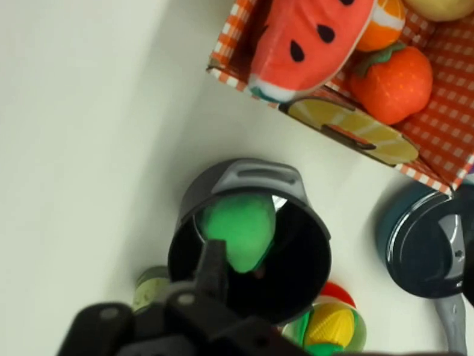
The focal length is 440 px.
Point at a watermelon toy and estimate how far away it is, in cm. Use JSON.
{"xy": [308, 38], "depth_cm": 21.9}
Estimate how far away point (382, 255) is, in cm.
39.4
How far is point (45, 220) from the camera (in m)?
0.363
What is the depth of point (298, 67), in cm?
22.4
